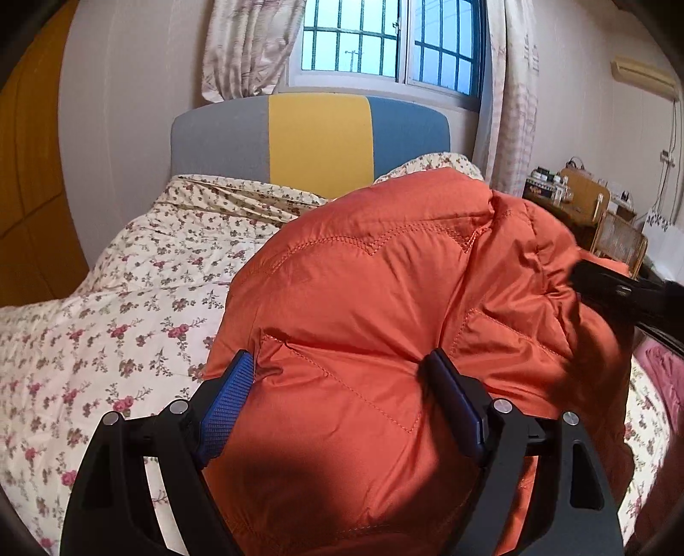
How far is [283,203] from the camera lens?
832 mm

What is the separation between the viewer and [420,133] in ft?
3.02

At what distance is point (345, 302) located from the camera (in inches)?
4.30

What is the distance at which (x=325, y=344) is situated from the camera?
10.8cm

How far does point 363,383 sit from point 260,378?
0.138 ft

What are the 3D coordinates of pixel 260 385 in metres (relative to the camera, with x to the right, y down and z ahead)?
(-0.033, 0.040, 0.097)

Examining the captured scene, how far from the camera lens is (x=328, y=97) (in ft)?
2.66

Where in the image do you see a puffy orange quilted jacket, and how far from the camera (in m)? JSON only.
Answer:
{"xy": [385, 274], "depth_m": 0.115}

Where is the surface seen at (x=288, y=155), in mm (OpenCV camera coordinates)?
(-189, -450, 826)

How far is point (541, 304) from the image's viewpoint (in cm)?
11.1

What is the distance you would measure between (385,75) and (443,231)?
59.04 inches

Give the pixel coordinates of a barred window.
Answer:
(385, 43)

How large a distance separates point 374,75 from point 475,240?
141.0cm

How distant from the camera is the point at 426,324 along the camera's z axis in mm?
114

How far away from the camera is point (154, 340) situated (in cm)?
26.7

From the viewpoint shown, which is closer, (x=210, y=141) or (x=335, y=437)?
(x=335, y=437)

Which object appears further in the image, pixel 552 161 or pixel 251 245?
pixel 552 161

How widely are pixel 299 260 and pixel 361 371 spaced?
0.06 metres

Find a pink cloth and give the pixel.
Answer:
[663,377]

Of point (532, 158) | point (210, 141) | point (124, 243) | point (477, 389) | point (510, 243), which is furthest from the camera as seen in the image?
point (532, 158)
